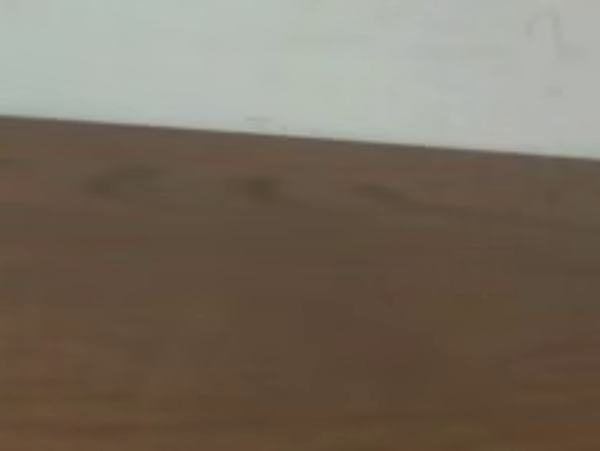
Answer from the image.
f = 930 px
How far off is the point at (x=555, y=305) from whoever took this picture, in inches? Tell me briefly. The distance from the camera to the point at (x=555, y=305) is 19.6 inches.
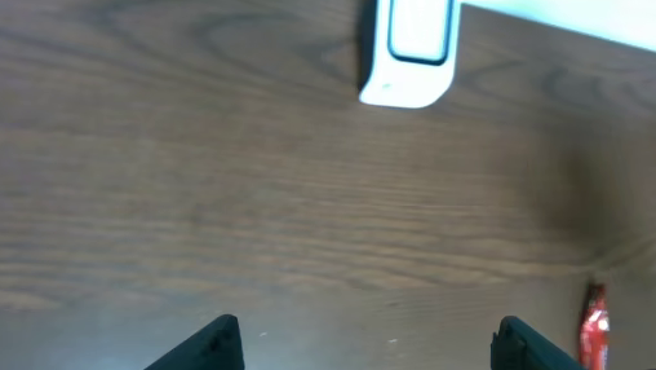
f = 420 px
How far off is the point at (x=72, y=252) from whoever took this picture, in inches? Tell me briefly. The distance from the camera to the point at (x=72, y=252) is 14.1 inches.
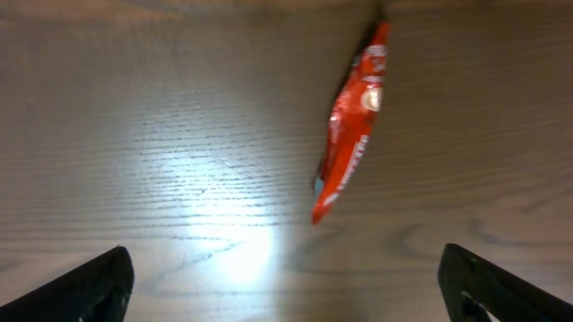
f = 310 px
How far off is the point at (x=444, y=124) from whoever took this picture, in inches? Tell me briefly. The distance from the camera to the point at (x=444, y=124) is 9.8 inches.
